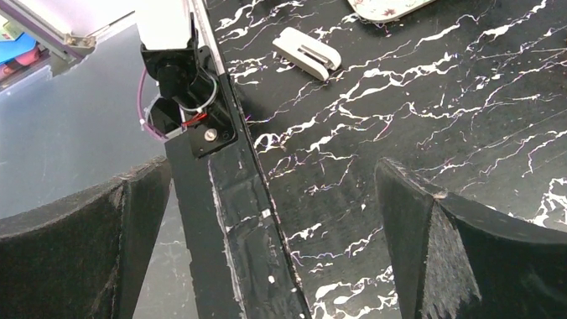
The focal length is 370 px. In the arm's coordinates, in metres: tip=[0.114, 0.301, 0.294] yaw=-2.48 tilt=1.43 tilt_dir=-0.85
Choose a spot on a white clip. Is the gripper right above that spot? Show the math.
White clip: pixel (312, 54)
Spot straight below the gripper: (373, 270)
Error right in the picture ≈ -0.044 m
Error up in the picture ≈ 0.277 m
Picture right, in the arm's axes = (cos(yaw), sin(yaw)) = (cos(-2.48), sin(-2.48)) = (-0.789, -0.614)
Picture up, in the arm's axes = (-sin(yaw), cos(yaw)) = (0.614, -0.789)
Move = error right * picture right + error up * picture up = -0.044 * (-0.789, -0.614) + 0.277 * (0.614, -0.789) = (0.205, -0.192) m
Goal = tip + move = (0.114, 0.301) + (0.205, -0.192) = (0.319, 0.109) m
Distance to move = sqrt(0.205^2 + (-0.192)^2) = 0.281 m
Lined up (within 0.02 m)? 0.281 >= 0.02, so no
